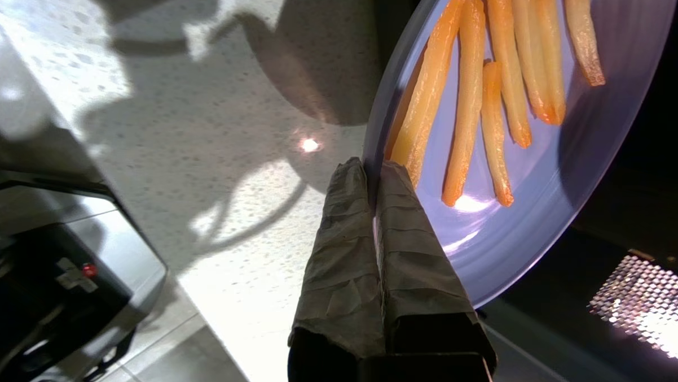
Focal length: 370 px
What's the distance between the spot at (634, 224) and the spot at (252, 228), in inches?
11.0
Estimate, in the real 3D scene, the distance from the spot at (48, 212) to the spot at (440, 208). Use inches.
32.9
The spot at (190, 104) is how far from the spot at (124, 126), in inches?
1.4
